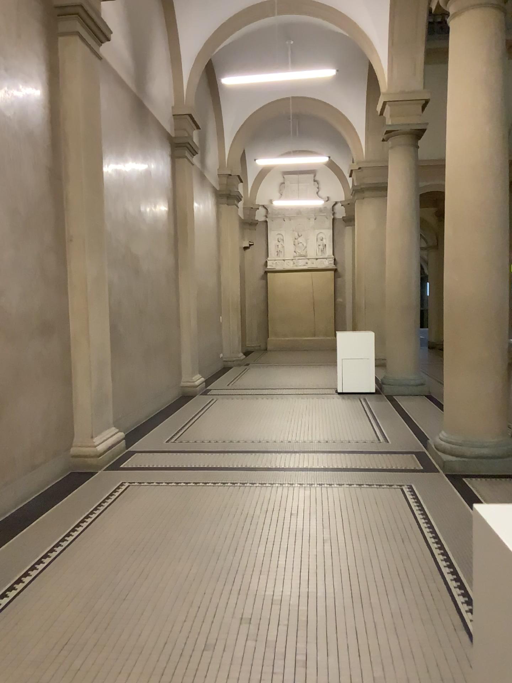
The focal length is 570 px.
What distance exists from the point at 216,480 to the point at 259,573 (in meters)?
1.71

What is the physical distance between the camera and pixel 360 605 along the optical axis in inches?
108

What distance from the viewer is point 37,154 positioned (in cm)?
455

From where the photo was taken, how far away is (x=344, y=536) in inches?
140

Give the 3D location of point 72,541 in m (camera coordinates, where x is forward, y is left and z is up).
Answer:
(3.59, 1.17, -1.28)

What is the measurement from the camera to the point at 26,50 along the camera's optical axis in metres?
4.35

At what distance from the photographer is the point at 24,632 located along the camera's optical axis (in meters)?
2.61

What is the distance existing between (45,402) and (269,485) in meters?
2.02

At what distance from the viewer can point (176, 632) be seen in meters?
2.57

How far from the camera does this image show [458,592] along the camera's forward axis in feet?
8.86

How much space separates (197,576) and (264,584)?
374mm

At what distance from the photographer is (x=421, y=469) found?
4.72 m

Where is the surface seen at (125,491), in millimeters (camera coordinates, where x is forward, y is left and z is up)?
(4504, 1046, -1202)

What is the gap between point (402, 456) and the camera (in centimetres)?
498

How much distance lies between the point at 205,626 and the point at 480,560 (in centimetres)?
175

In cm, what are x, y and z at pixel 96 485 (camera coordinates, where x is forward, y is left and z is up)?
(464, 132, -119)
